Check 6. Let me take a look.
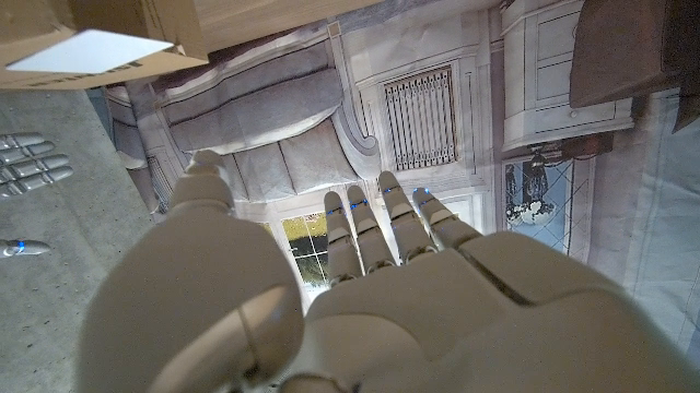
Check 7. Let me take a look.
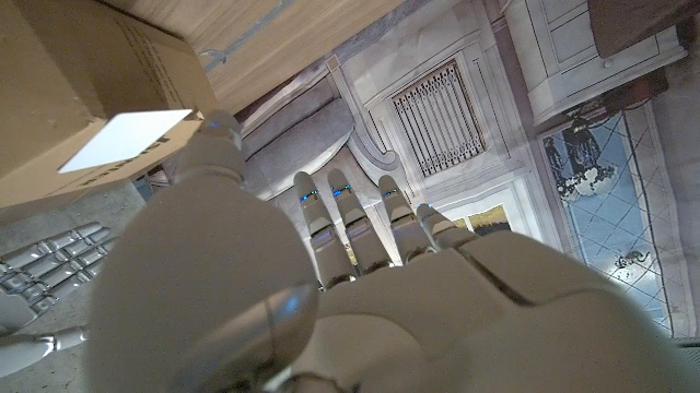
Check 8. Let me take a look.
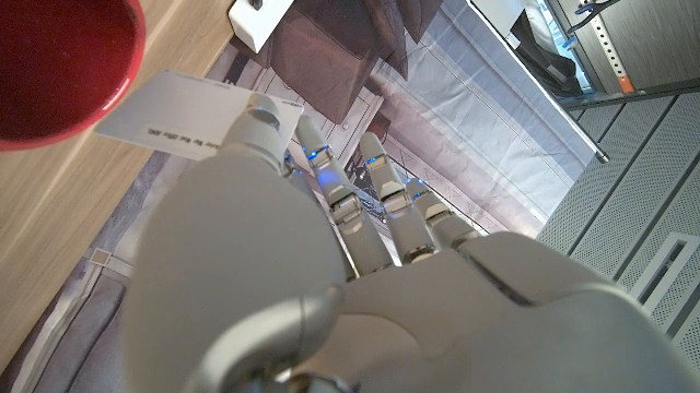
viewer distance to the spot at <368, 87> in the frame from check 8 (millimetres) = 488
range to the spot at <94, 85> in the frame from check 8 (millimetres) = 141
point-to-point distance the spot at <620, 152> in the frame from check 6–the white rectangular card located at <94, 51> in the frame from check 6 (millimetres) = 748
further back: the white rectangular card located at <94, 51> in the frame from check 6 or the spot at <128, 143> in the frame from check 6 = spot at <128, 143> in the frame from check 6
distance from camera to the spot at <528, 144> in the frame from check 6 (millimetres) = 498
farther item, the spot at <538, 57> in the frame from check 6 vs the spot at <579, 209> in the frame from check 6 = spot at <579, 209> in the frame from check 6
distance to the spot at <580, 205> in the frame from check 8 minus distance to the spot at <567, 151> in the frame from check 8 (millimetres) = 651
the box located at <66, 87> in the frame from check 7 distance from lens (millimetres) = 133
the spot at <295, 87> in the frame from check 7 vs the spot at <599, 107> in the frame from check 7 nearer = spot at <599, 107> in the frame from check 7
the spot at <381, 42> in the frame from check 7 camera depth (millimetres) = 500
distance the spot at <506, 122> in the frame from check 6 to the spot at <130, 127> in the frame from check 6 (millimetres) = 1034
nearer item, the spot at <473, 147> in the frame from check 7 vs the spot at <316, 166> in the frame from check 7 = spot at <473, 147> in the frame from check 7
